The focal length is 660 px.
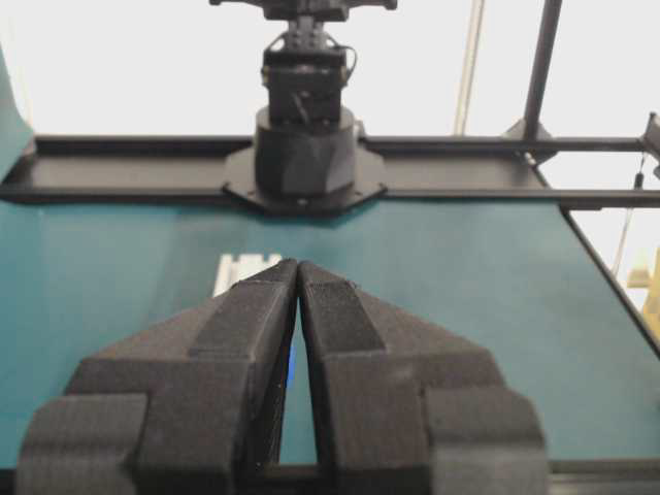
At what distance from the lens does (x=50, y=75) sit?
1345mm

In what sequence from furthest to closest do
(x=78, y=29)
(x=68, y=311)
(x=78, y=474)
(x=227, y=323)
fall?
(x=78, y=29)
(x=68, y=311)
(x=227, y=323)
(x=78, y=474)

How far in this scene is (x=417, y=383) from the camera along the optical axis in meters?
0.09

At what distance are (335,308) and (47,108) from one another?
1416 mm

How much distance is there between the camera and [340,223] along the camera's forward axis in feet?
2.62

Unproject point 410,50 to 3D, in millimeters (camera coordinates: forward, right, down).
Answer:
(1343, 190, -396)

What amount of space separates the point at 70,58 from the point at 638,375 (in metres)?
1.20

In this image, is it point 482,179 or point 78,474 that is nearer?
point 78,474

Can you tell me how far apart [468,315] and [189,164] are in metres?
0.48

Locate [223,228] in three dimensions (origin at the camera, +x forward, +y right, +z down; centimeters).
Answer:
(79.0, -11.4, -1.8)

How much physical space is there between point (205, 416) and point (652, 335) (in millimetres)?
608

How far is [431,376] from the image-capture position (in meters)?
0.09

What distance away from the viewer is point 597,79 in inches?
52.81

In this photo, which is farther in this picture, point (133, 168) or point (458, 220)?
point (133, 168)

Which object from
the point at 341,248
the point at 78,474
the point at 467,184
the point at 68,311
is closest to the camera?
the point at 78,474

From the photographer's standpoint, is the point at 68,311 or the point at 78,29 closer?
the point at 68,311

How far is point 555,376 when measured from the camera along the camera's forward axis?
22.20 inches

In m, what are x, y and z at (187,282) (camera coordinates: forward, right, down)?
(0.691, -0.138, 0.041)

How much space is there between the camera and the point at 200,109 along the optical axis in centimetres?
138.0

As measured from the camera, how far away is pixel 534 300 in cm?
66.0

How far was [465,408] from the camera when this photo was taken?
85mm

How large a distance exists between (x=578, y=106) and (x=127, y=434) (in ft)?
4.74

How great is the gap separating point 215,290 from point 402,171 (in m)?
0.36
